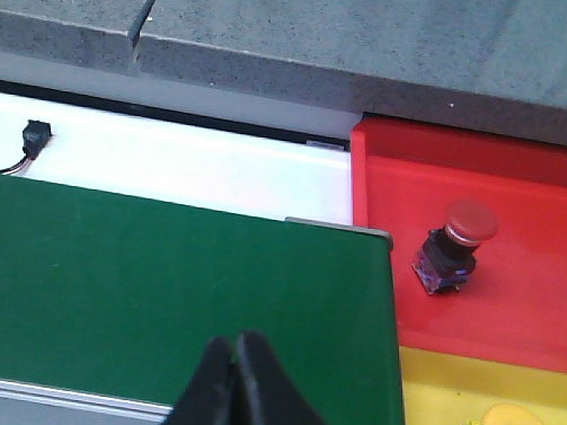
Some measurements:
<question>With x increasing rightward, is the step dx from the yellow tray at (436, 398) to the image centre positive?
1. no
2. yes</question>
<answer>1</answer>
<question>In the picture, is moving to the red tray at (526, 263) from the centre a move towards or away from the right edge?
1. away from
2. towards</question>
<answer>2</answer>
<question>If you tore the picture into two strips with a vertical tear separating the red button at (455, 242) from the small black sensor at (38, 134), which strip would the small black sensor at (38, 134) be on, the right or left strip?
1. left
2. right</question>
<answer>1</answer>
